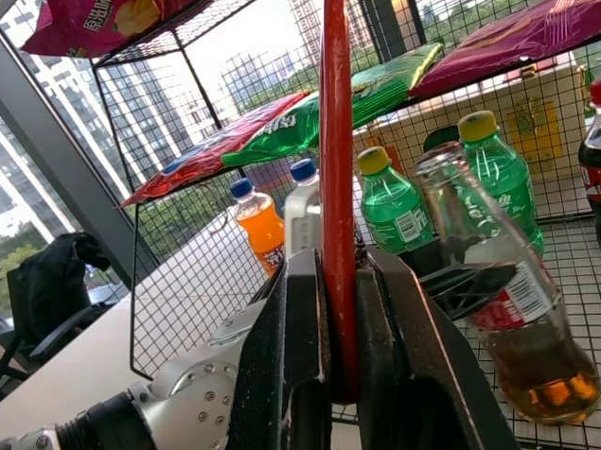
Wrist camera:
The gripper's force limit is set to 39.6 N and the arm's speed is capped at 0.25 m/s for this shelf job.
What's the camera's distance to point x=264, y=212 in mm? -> 477
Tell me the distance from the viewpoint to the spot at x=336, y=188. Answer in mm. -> 76
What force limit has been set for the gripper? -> The gripper's force limit is set to 39.6 N.
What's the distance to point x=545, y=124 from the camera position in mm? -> 425
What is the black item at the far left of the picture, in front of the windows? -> It is an office chair with something black draped over it.
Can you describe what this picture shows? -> A robot gripper holds a long red stick-like object in front of a black wire rack stocked with drink bottles and snack bags, with tall buildings visible through the windows behind.
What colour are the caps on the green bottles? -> The caps on the green bottles are yellow.
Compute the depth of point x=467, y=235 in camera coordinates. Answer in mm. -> 232
